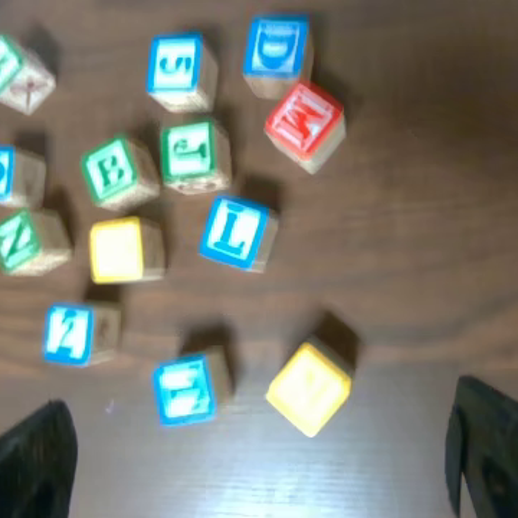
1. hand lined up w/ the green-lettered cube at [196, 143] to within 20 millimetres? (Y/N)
N
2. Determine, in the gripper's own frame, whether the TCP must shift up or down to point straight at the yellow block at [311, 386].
To aim directly at the yellow block at [311, 386], the end effector must shift, in its own frame, down.
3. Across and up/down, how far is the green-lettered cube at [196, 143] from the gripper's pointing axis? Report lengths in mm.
The gripper should go 28 millimetres to the left and 23 millimetres up.
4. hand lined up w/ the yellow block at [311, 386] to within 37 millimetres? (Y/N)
N
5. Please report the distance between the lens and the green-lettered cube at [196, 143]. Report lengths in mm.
Estimated at 248 millimetres.
